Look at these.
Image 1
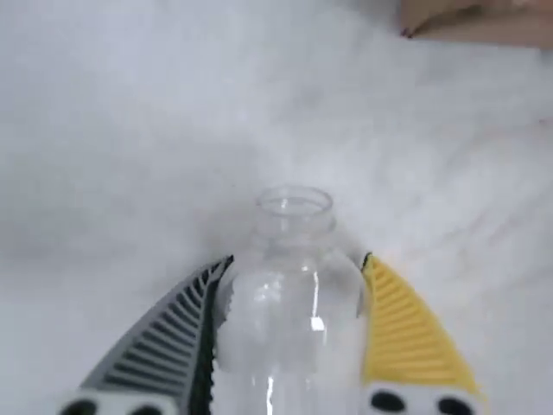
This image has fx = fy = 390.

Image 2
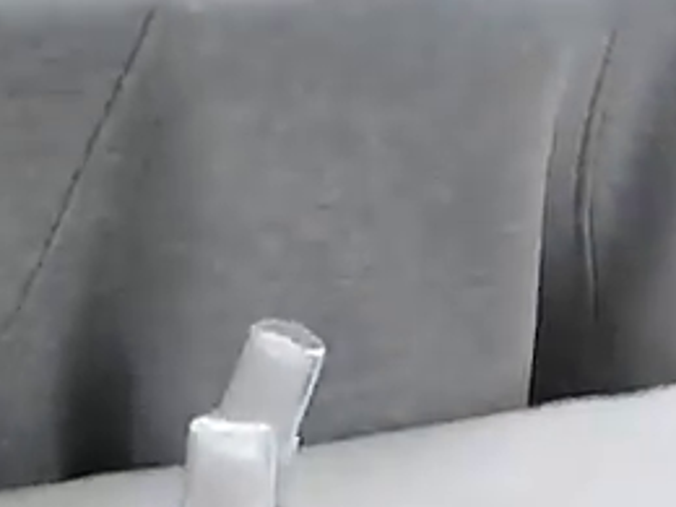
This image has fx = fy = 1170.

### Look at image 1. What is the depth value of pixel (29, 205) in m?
Close to 0.121 meters.

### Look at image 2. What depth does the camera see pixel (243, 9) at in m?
I'd estimate 0.460 meters.

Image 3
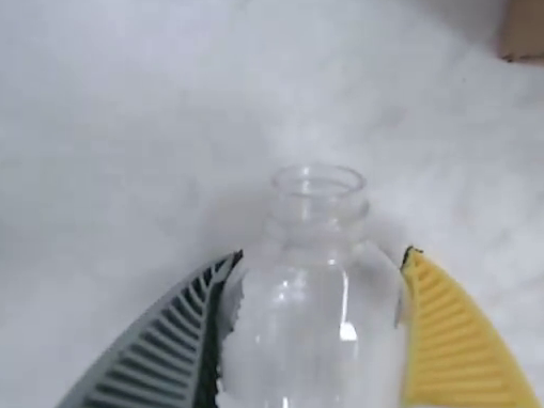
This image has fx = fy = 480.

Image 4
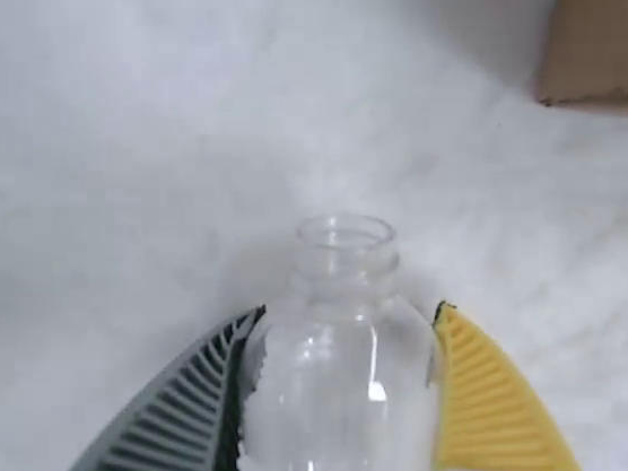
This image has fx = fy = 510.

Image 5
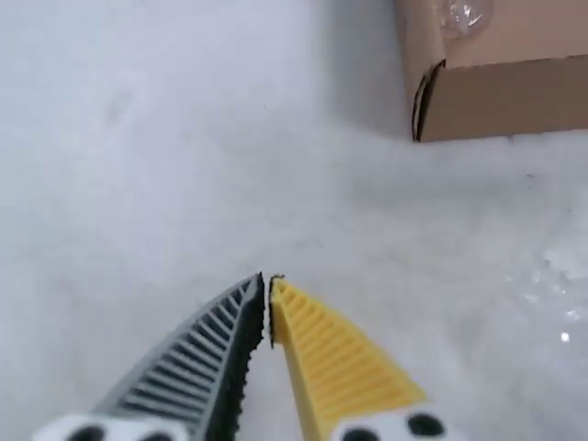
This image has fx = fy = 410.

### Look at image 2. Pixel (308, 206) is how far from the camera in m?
About 0.498 meters from the camera.

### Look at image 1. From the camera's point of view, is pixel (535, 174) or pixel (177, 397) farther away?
Pixel (535, 174) lies farther out.

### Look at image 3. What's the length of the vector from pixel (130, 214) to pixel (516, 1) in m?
Just about 0.107 meters.

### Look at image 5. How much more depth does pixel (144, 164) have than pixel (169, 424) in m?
0.122 meters.

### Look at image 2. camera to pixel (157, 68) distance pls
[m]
Somewhere near 0.460 meters.

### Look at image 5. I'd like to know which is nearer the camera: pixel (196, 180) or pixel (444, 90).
Going with pixel (444, 90).

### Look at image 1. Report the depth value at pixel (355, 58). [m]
Estimated at 0.110 meters.

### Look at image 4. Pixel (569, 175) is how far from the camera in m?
It's about 0.122 meters away.

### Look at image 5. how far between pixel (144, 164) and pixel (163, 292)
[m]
Roughly 0.063 meters.

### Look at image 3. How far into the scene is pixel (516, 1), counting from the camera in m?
The camera is 0.107 meters from pixel (516, 1).

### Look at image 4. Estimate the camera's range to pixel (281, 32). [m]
Roughly 0.116 meters.

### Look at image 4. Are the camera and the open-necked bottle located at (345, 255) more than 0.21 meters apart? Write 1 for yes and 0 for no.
0

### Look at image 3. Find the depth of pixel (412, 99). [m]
I'd say 0.119 meters.

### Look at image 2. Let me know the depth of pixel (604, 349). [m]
About 0.597 meters from the camera.

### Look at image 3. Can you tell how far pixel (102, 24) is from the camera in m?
Around 0.117 meters.

